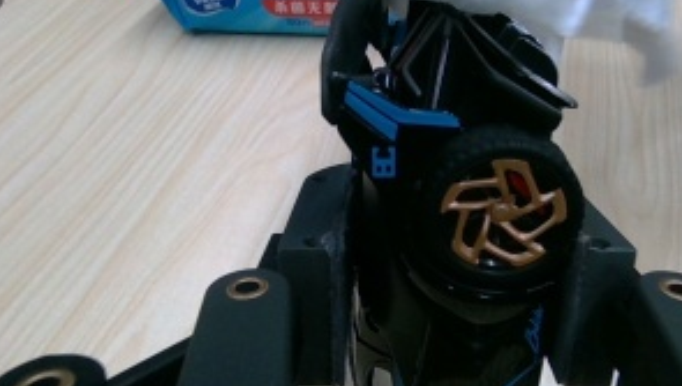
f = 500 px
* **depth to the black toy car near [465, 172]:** 2.8 inches
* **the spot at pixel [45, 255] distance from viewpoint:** 9.1 inches
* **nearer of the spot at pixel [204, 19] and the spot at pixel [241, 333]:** The spot at pixel [241, 333]
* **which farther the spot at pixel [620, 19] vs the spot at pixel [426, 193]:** The spot at pixel [620, 19]
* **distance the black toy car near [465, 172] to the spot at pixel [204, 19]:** 11.0 inches
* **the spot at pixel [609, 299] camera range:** 2.8 inches
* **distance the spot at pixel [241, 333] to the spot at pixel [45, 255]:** 8.0 inches
